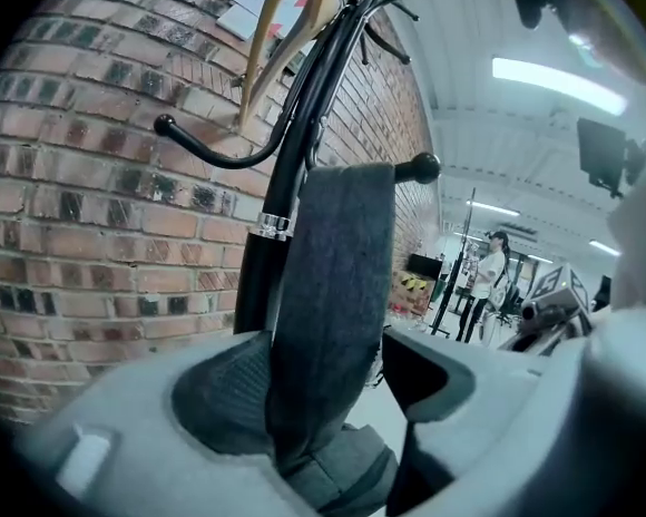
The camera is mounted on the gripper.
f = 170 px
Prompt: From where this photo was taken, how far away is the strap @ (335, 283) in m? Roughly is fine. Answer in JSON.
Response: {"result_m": 0.08}

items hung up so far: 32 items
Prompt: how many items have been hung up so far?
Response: 32 items

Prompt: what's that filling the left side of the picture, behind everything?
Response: a brick wall

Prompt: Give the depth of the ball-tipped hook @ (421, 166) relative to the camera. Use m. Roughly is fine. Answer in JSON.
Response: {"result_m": 0.09}

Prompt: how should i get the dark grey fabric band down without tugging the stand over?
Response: lift it up and over the rounded tip gently instead of yanking it down.

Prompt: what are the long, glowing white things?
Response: ceiling lights

